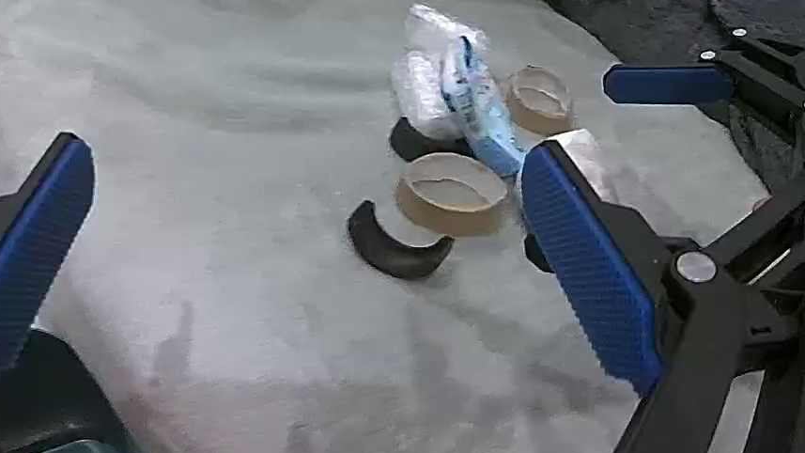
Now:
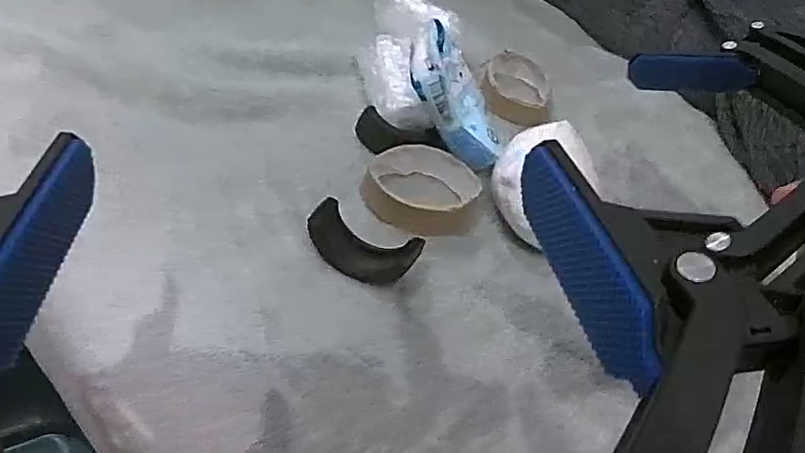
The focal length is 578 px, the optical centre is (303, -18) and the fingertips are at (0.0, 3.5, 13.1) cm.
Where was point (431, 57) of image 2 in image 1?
[459, 72]
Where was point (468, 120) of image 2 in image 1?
[493, 130]
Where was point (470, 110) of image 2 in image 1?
[495, 121]
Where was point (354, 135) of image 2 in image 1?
[388, 145]
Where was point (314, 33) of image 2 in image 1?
[349, 50]
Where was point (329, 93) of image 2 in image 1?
[364, 106]
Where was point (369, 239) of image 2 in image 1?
[403, 239]
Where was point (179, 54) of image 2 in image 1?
[223, 71]
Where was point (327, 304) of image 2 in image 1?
[363, 299]
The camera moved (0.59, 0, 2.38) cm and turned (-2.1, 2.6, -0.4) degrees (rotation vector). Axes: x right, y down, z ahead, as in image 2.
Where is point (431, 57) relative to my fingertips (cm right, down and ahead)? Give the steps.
Same point in image 1: (459, 72)
Lens distortion: small
Without the rotation = (459, 72) rotated by (2.1, -2.6, 0.4) degrees = (430, 51)
Shift in y = 51 - 57 = -6 px, too small to triangulate
Depth by eye ≈ 28.3 cm
Right of the camera ≈ 6.4 cm
Down from the camera ≈ 3.8 cm
From the fingertips = (right, down, depth) - fingertips = (6.4, 3.8, 28.3) - (0.0, 3.5, 13.1) = (6.4, 0.3, 15.2) cm
Between the fingers? no
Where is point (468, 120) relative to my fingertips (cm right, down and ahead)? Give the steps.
Same point in image 1: (493, 130)
Lens distortion: too large to triangulate
Depth by eye ≈ 29.5 cm
Right of the camera ≈ 8.9 cm
Down from the camera ≈ 7.4 cm
From the fingertips = (right, down, depth) - fingertips = (8.9, 7.4, 29.5) - (0.0, 3.5, 13.1) = (8.9, 3.9, 16.4) cm
Between the fingers? no
